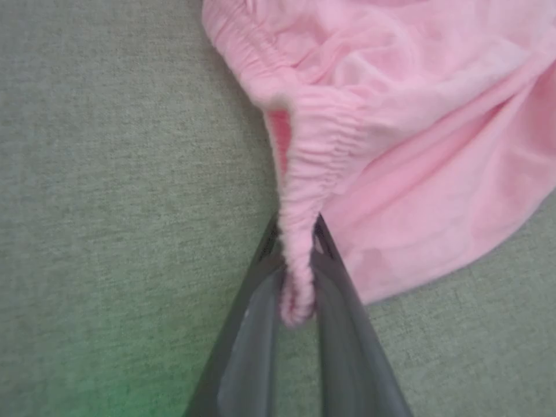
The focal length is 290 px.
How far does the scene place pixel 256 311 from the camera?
67 mm

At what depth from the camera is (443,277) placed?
11.4cm

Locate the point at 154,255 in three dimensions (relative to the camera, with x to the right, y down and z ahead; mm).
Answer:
(-41, 16, 96)

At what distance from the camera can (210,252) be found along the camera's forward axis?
0.326 ft

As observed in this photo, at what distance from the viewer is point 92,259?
0.09 meters

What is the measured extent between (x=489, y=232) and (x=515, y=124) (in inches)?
2.65

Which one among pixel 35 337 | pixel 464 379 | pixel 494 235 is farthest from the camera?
pixel 494 235

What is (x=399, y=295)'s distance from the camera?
108mm

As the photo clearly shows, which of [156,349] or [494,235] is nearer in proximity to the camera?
[156,349]

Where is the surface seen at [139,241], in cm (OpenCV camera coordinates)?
(-4.7, 1.1, 9.6)

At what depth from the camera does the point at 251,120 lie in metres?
0.12

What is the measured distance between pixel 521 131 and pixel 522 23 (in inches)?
2.69

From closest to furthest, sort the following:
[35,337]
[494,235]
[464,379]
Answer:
[35,337], [464,379], [494,235]

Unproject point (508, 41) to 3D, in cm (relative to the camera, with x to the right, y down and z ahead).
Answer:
(12.6, -9.1, 14.4)

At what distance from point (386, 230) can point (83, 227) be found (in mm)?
107

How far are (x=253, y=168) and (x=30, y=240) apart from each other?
0.08 metres

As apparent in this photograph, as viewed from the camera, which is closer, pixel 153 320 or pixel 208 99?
pixel 153 320

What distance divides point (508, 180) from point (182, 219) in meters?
0.15

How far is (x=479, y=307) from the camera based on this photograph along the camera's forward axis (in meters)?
0.11

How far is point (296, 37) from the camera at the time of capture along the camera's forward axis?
4.81 inches

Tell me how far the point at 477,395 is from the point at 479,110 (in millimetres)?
126

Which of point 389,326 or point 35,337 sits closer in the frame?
point 35,337

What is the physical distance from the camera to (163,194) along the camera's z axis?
104 millimetres
